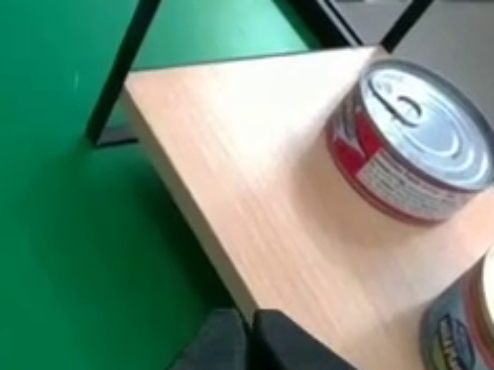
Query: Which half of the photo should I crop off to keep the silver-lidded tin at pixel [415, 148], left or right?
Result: left
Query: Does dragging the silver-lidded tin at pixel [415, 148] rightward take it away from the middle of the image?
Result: yes
